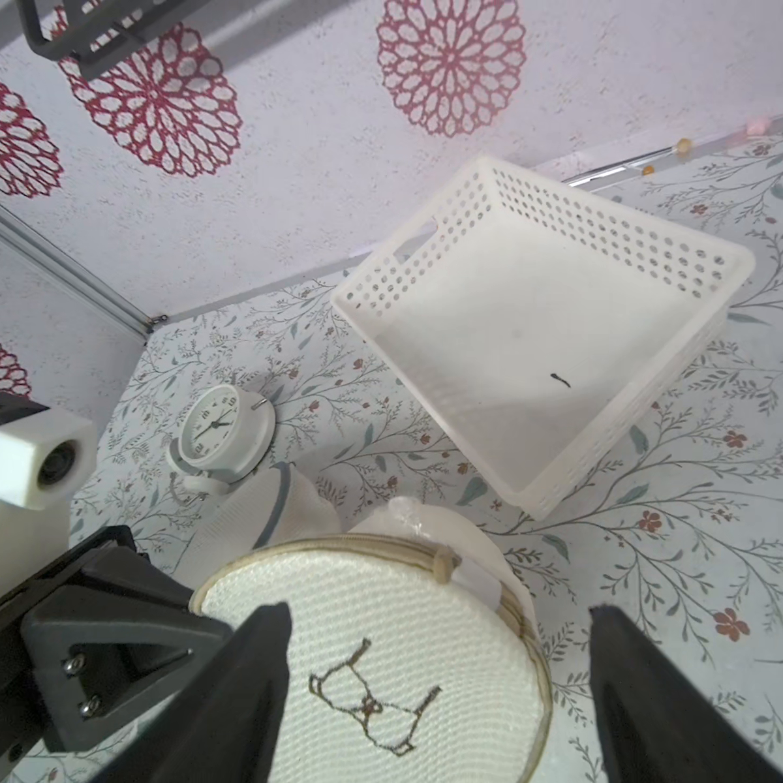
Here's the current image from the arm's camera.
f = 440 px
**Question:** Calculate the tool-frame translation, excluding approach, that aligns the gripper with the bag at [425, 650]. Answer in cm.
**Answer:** 0.5 centimeters to the left and 7.7 centimeters down.

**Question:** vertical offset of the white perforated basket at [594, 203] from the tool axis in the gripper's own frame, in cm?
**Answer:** 4.4 centimeters up.

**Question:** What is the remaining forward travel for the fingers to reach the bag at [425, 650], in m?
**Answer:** 0.048 meters.

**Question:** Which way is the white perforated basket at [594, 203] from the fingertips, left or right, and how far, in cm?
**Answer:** 14.9 centimeters to the right.

